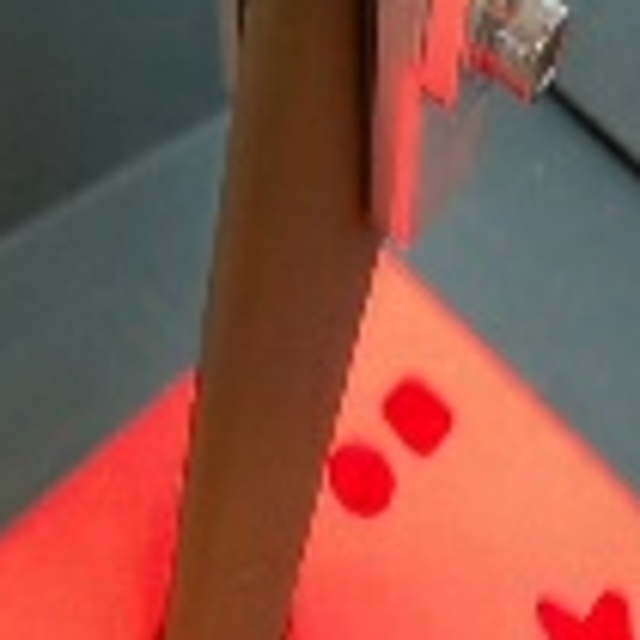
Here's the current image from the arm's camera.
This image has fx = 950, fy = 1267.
**Question:** Tell me which of pixel x=399, y=600 and pixel x=582, y=289 sits nearer to the lens.
**Answer:** pixel x=399, y=600

**Question:** What is the distance between pixel x=307, y=94 and pixel x=173, y=283, measured point to point (cm)? Roughly is fine.
**Answer:** 22

**Question:** Is pixel x=185, y=594 more distant from the camera than 30 cm? True or false?
**Answer:** false

**Question:** Depth of pixel x=173, y=283 from the viewer (cm)? Roughly is fine.
**Answer:** 34

**Question:** I need the actual distance from pixel x=454, y=112 to pixel x=185, y=594, not the on-screen one. (Unit: cm) Roughly is fine.
**Answer:** 10

**Question:** When you look at this picture and think about how far things are from the camera, which would you say is nearer, pixel x=307, y=94 or pixel x=106, y=393?
**Answer:** pixel x=307, y=94

**Question:** Camera distance of pixel x=454, y=112 (cm)? Roughly is fine.
**Answer:** 13

